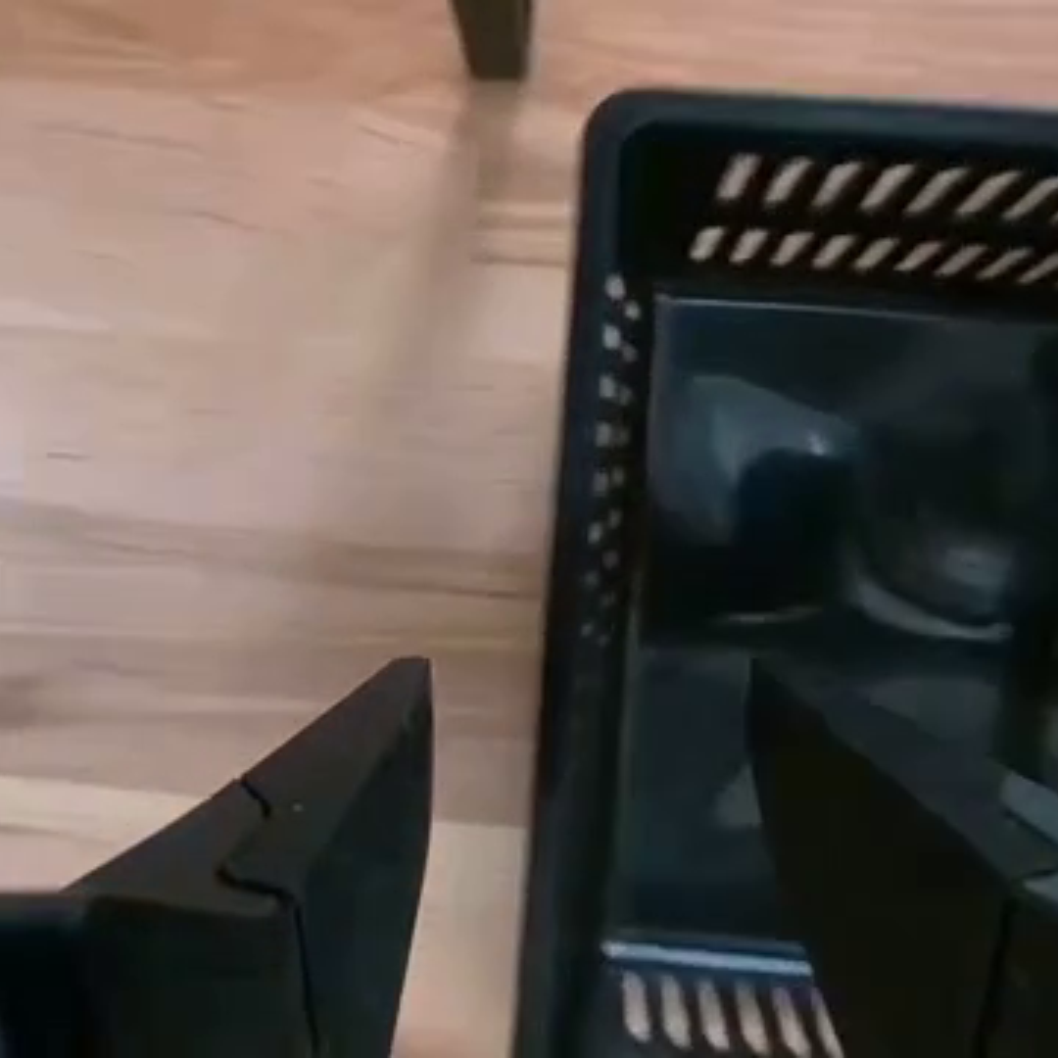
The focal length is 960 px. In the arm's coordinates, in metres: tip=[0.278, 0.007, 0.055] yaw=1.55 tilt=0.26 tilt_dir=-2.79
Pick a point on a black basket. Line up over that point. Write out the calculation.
Black basket: pixel (994, 451)
Spot straight below the gripper: (609, 595)
Error right in the picture ≈ 0.069 m
Error up in the picture ≈ 0.026 m
Picture right, in the arm's axes = (cos(yaw), sin(yaw)) = (cos(1.55), sin(1.55)) = (0.021, 1.000)
Picture up, in the arm's axes = (-sin(yaw), cos(yaw)) = (-1.000, 0.021)
Move = error right × picture right + error up × picture up = 0.069 × (0.021, 1.000) + 0.026 × (-1.000, 0.021) = (-0.025, 0.070) m
Target = tip + move = (0.278, 0.007) + (-0.025, 0.070) = (0.253, 0.077) m
Length of the move = √((-0.025)² + 0.070²) = 0.074 m
Lined up already (within 0.02 m)? 0.074 ≥ 0.02, so no
